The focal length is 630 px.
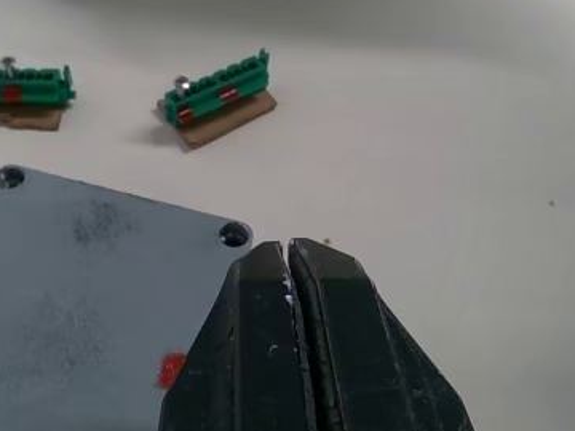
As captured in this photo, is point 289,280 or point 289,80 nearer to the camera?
point 289,280

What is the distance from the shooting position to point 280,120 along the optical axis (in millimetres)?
266

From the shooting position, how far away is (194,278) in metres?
0.148

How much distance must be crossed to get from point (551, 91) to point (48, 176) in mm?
234

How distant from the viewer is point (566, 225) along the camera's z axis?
9.81 inches

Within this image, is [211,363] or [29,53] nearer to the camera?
[211,363]

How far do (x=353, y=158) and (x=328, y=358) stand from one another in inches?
7.66

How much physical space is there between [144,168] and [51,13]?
0.109 m

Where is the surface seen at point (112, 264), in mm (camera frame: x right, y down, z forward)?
(-42, 12, 149)

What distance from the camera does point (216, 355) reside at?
0.228ft

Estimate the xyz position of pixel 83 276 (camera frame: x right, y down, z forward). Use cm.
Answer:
(-4.8, 1.5, 14.5)

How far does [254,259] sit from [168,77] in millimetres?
207

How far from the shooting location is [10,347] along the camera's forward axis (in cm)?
13.1

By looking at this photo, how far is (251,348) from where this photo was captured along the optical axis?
0.220ft

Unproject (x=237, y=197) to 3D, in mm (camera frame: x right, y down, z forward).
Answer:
(-19, -7, 238)

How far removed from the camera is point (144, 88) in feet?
0.879

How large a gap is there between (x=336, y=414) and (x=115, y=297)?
0.092m

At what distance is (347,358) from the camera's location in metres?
0.067

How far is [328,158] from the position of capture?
0.255 meters

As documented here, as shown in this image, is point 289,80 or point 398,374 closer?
point 398,374

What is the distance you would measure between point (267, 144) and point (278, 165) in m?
0.012
